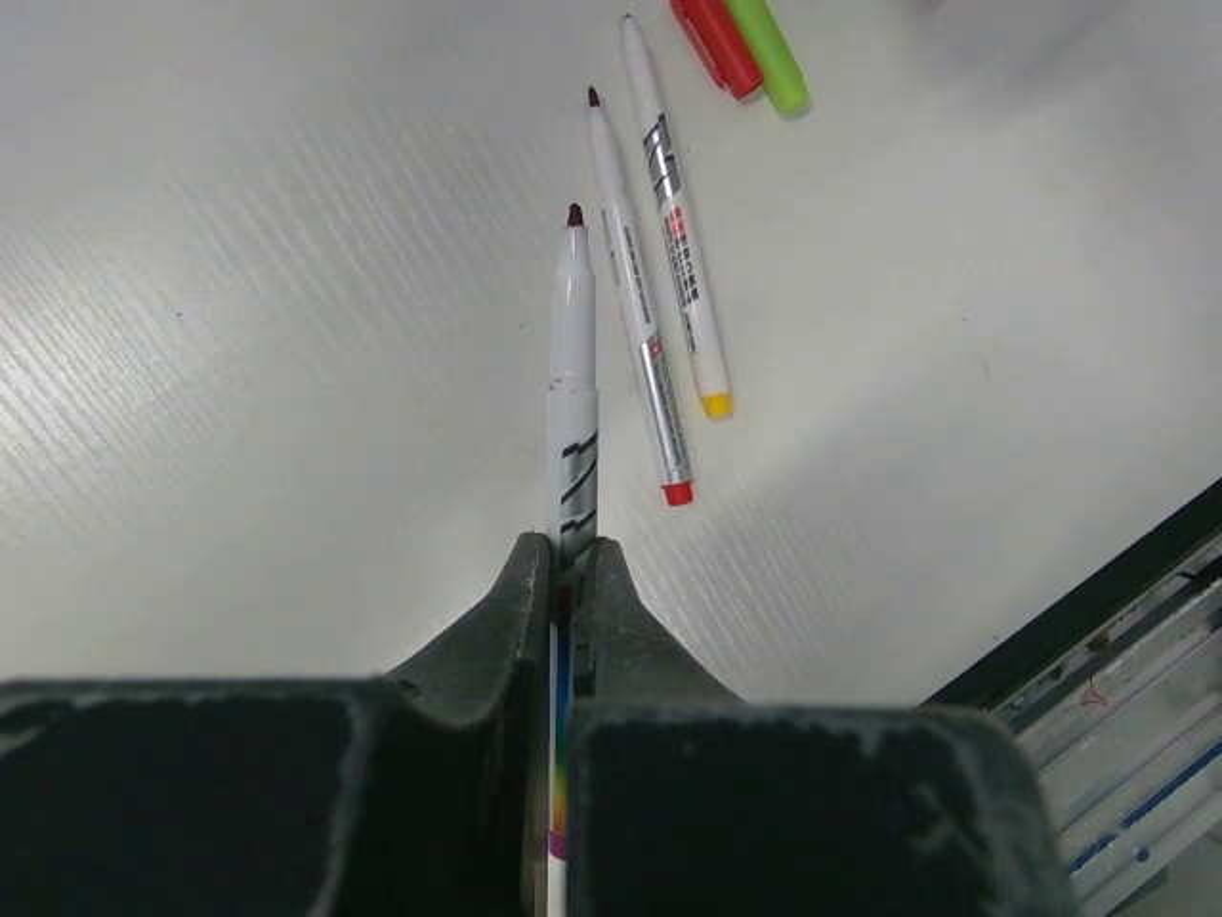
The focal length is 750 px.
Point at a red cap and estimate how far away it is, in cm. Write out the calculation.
Position in the image: (736, 77)
Opposite edges: (698, 54), (737, 32)
Span in the image = √((737 − 698)² + (54 − 32)²) = 45 px
Physical span ≈ 1.4 cm
Distance = focal length × physical span / span in the image = 750 × 1.4 / 45 = 23.3 cm
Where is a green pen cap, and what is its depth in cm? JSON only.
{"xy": [753, 27], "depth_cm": 23.7}
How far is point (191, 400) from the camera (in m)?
0.217
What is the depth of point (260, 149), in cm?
21.7
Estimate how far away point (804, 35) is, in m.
0.249
